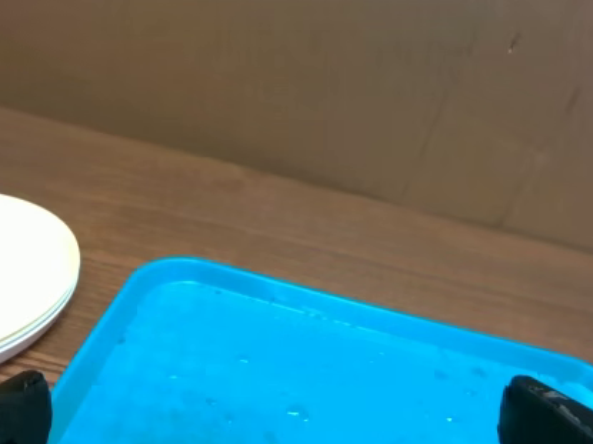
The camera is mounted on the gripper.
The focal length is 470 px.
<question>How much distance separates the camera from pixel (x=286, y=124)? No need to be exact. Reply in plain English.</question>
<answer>The z-distance from the camera to pixel (x=286, y=124) is 0.60 meters.</answer>
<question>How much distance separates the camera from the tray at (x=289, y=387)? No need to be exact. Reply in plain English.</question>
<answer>The z-distance from the camera to the tray at (x=289, y=387) is 0.31 meters.</answer>
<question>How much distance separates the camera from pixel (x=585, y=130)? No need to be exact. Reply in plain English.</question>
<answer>The z-distance from the camera to pixel (x=585, y=130) is 0.58 meters.</answer>
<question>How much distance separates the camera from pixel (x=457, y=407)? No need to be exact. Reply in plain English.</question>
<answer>The z-distance from the camera to pixel (x=457, y=407) is 0.33 meters.</answer>
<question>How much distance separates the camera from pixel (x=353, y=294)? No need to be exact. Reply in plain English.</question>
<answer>The z-distance from the camera to pixel (x=353, y=294) is 0.43 meters.</answer>
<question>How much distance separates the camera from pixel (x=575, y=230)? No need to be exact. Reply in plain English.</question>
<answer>The z-distance from the camera to pixel (x=575, y=230) is 0.65 meters.</answer>
